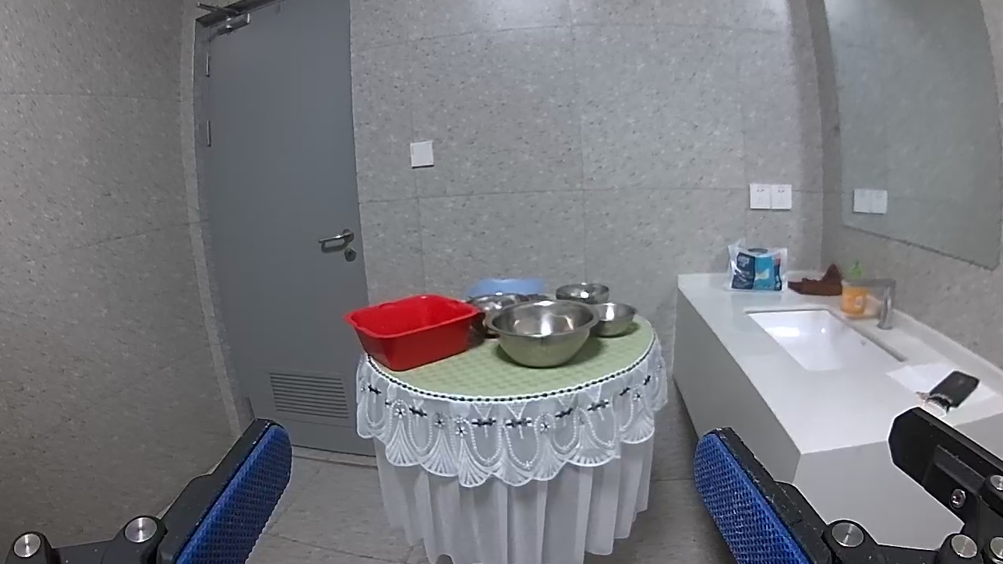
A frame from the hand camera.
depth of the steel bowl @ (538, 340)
About 89.8 cm.

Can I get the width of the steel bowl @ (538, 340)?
About 17.7 cm.

